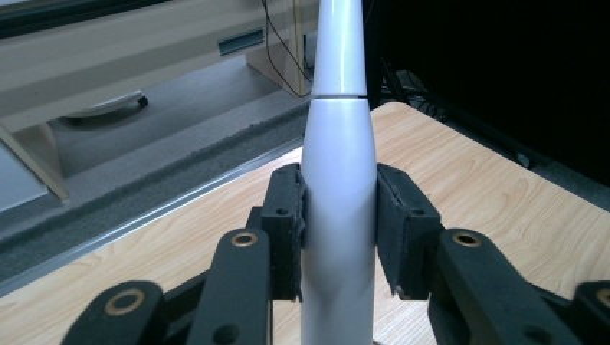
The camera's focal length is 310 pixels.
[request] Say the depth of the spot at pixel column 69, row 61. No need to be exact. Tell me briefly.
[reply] Looks like 41 inches.
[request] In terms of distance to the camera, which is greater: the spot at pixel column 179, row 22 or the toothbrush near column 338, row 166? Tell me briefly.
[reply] The spot at pixel column 179, row 22 lies farther out.
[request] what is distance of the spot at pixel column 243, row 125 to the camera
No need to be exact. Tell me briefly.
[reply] That's 61 inches.
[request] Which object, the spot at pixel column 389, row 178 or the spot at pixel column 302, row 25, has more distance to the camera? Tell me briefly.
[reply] I'd go with the spot at pixel column 302, row 25.
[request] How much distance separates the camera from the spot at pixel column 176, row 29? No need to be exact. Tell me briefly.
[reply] Estimated at 46 inches.
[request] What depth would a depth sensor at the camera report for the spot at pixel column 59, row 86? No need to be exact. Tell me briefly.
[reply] It's roughly 42 inches from the lens.
